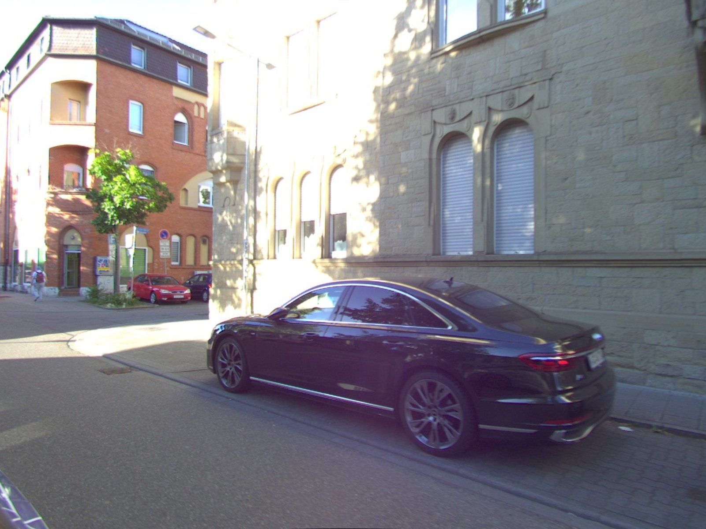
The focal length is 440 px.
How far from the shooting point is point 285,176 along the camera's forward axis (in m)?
11.0

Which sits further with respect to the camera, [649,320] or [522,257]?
[522,257]

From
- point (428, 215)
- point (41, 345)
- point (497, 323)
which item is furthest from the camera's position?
point (41, 345)

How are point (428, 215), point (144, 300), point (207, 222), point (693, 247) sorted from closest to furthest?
point (693, 247) < point (428, 215) < point (144, 300) < point (207, 222)

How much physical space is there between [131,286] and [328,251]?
17.1 meters

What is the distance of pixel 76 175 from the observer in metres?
25.3

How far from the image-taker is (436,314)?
12.8ft

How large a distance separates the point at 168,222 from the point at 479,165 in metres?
24.3

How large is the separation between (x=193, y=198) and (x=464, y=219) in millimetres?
24797

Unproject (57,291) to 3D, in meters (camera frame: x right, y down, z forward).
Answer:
(-16.33, 1.44, 24.07)

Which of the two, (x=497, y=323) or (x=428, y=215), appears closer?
(x=497, y=323)

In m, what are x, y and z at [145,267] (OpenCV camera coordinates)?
(-12.56, 0.18, 26.46)

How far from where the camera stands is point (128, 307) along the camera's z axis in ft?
64.0

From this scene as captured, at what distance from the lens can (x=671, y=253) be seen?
5.55m

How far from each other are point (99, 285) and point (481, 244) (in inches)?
922

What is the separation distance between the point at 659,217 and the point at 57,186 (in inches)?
1101

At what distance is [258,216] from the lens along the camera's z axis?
459 inches

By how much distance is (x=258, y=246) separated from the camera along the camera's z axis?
456 inches

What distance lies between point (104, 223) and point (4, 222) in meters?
14.8

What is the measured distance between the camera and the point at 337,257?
10.1 m

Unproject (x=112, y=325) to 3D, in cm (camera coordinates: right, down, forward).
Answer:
(-740, 182, 1343)

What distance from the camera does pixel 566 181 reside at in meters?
6.40

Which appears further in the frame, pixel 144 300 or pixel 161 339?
pixel 144 300
